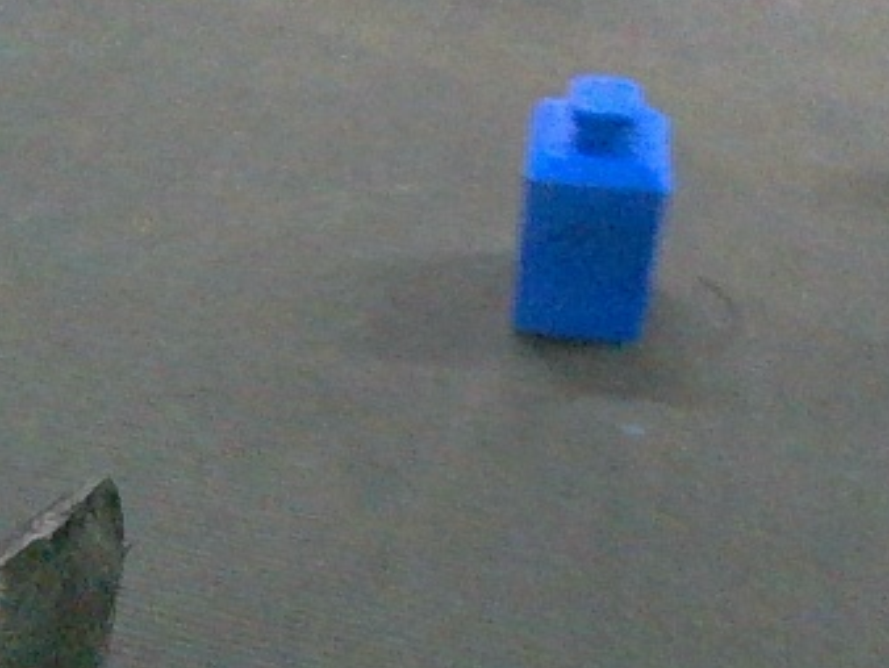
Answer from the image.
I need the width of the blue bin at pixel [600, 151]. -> 44 mm
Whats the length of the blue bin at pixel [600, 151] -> 95 mm
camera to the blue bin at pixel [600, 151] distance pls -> 345 mm
